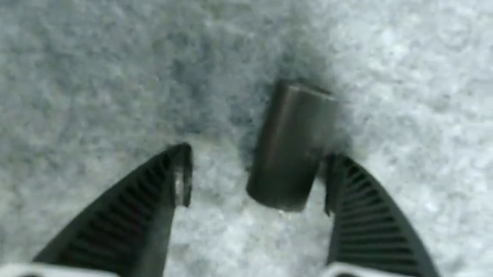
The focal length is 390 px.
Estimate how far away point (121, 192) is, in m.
0.096
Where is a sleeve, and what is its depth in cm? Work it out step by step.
Position in the image: (292, 147)
Edge pixels: (272, 207), (311, 87)
Size in pixels = √((311 - 272)² + (207 - 87)²) = 126 px
Physical size ≈ 3.4 cm
Depth = focal length × physical size / size in pixels = 390 × 3.4 / 126 = 10.5 cm
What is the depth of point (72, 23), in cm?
10.3
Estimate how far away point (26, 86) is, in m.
0.106
